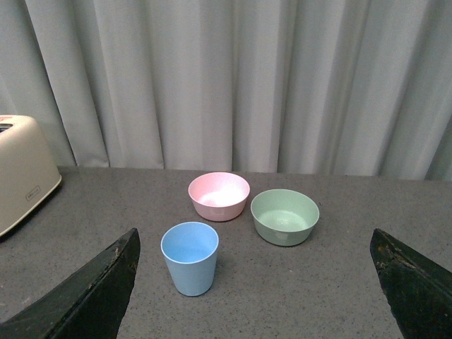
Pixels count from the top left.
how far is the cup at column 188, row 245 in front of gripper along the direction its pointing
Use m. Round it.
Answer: ~0.23 metres
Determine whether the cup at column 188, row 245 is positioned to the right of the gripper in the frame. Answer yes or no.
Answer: No
